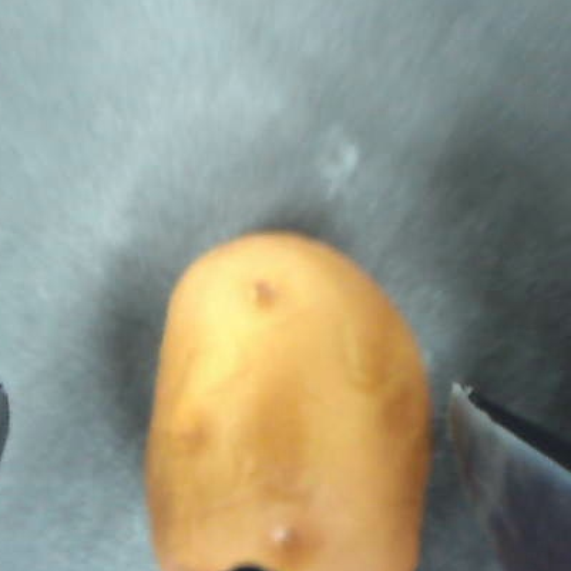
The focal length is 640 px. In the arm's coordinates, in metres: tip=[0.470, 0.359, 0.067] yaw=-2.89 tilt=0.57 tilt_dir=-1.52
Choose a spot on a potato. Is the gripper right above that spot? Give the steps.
Potato: at (286, 415)
Where the gripper would land: (239, 400)
Offset right in the image ≈ 0.007 m
Offset up in the image ≈ -0.003 m
Image right, in the arm's axes = (cos(yaw), sin(yaw)) = (cos(-2.89), sin(-2.89)) = (-0.969, -0.249)
Image up, in the arm's axes = (-sin(yaw), cos(yaw)) = (0.249, -0.969)
Move = offset right × image right + offset up × image up = 0.007 × (-0.969, -0.249) + (-0.003) × (0.249, -0.969) = (-0.008, 0.001) m
Goal = tip + move = (0.470, 0.359) + (-0.008, 0.001) = (0.462, 0.360) m
Distance to move = √((-0.008)² + 0.001²) = 0.008 m
Lined up (within 0.02 m)? 0.008 < 0.02, so yes
